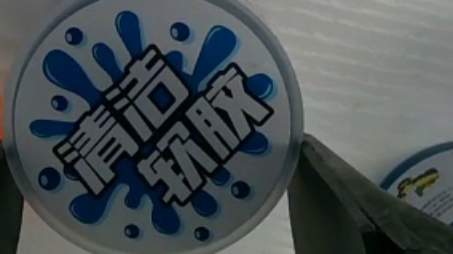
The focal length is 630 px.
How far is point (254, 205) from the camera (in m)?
0.14
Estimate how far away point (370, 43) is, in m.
0.20
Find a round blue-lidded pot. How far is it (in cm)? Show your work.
Position in the image: (152, 119)
Opposite edges: (50, 224), (257, 16)
Size in the image = √((257 − 50)² + (224 − 16)²) = 293 px
Actual size ≈ 6.3 cm
Depth = focal length × actual size ÷ size in the image = 630 × 6.3 ÷ 293 = 13.5 cm
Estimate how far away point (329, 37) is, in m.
0.20
